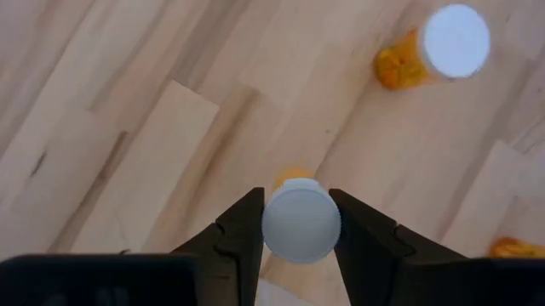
1. Which do you think is wider in real life, the white cap at (301, 216) or the small pale bottle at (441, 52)?
The small pale bottle.
2. Left or right: which way does the small pale bottle travel to reach the white cap at (301, 216) in this shot?
Left.
3. The white cap at (301, 216) is staying where it is; to get the small pale bottle there, must it go farther from the camera or closer to it?
Closer.
4. Does the white cap at (301, 216) need to move down or up in the image so that it reaches the small pale bottle?
Up.
